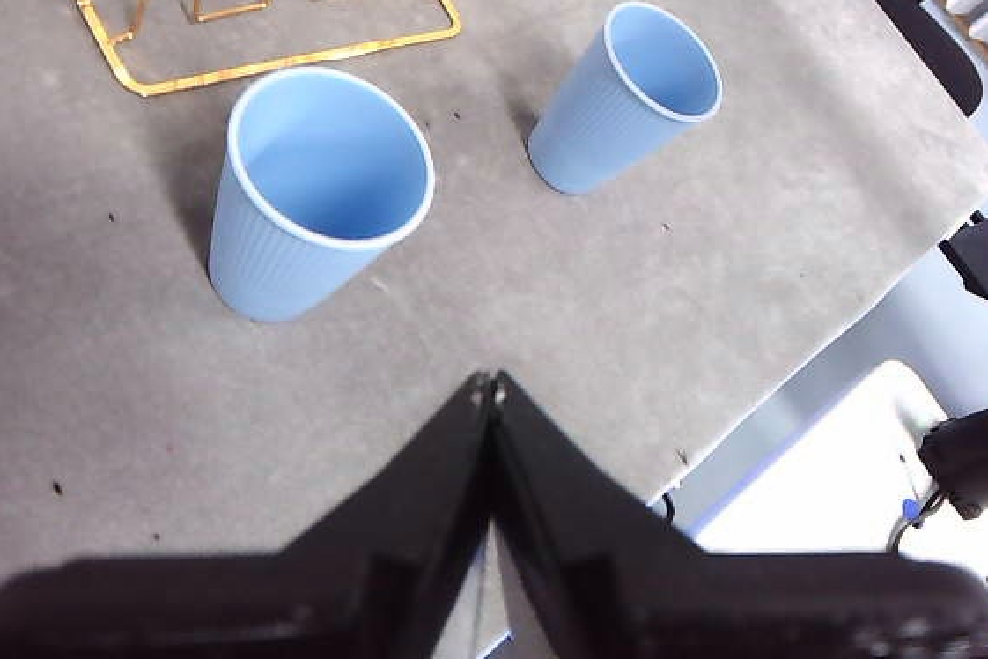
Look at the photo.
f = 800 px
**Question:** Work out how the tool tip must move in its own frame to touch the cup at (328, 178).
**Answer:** Move the gripper 75 mm left, 34 mm down and 247 mm forward.

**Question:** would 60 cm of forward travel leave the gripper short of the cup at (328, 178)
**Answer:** no

